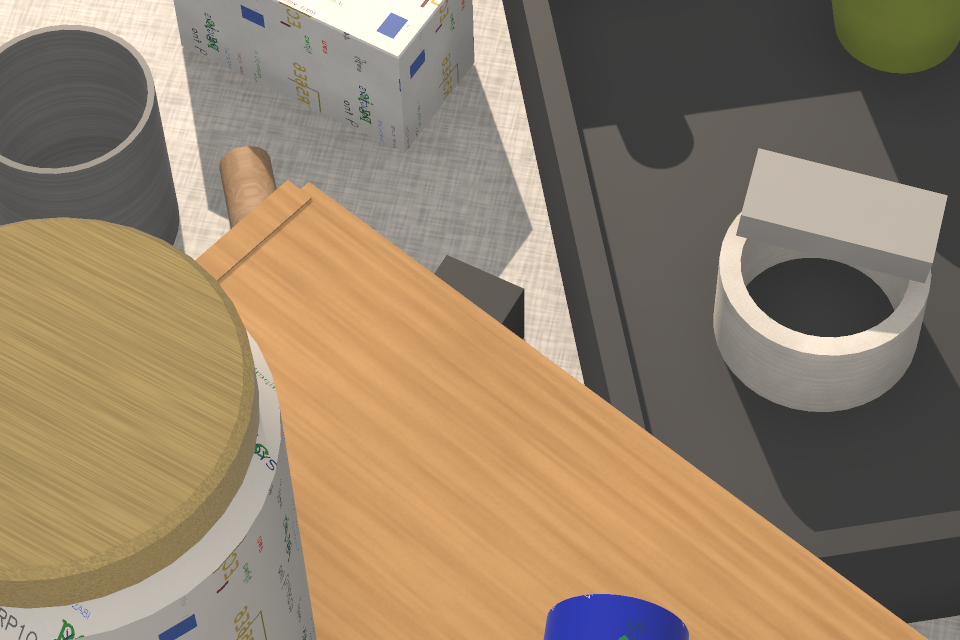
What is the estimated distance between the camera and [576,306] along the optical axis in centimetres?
118.3

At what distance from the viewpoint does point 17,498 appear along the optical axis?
485 mm

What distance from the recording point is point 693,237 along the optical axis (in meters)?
1.24

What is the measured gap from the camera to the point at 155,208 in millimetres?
1206

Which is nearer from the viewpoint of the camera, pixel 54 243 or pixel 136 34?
pixel 54 243

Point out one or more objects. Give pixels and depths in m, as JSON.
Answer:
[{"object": "block", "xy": [842, 215], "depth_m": 1.155}]

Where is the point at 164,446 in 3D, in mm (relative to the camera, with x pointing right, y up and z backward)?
(-60, -24, -491)

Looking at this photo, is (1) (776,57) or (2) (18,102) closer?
(2) (18,102)

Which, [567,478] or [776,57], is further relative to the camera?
[776,57]

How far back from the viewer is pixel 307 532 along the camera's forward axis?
631 mm

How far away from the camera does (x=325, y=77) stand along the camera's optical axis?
4.126 feet

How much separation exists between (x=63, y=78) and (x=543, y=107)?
22.6cm

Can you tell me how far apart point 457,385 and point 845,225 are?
1.741ft

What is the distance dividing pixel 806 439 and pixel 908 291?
0.08m

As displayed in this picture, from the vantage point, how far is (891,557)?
42.16 inches

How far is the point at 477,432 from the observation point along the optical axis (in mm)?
646

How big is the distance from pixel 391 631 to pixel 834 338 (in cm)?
56.4

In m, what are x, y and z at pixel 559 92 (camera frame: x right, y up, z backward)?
(0.037, 0.105, -1.195)
